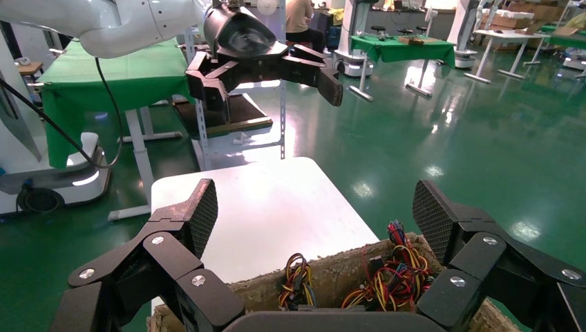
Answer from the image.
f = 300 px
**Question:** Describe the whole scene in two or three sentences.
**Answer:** A black two-fingered gripper reaches over a worn brown box holding bundles of colourful cables, next to a white tabletop. Another robot arm with a black gripper extends in from the upper left. Behind them is a large room with a shiny green floor, tables draped in green cloth, and a person near the back.

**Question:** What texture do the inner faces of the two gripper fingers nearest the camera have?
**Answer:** They have a fine, bumpy, grid-like texture.

**Question:** Quick one: depth of the spot at pixel (154, 23) (metres)?
**Answer:** 0.5 meters

**Question:** Which one is farther, camera-wise: the spot at pixel (460, 133) or the spot at pixel (473, 52)?
**Answer:** the spot at pixel (473, 52)

**Question:** Guess how far the spot at pixel (322, 131) is from the lens. Give it in metres.
**Answer:** 3.0 meters

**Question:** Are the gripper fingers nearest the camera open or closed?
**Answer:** Open, spread wide apart

**Question:** Which has more distance from the camera: the spot at pixel (222, 64) or the white table at pixel (256, 208)?
**Answer:** the white table at pixel (256, 208)

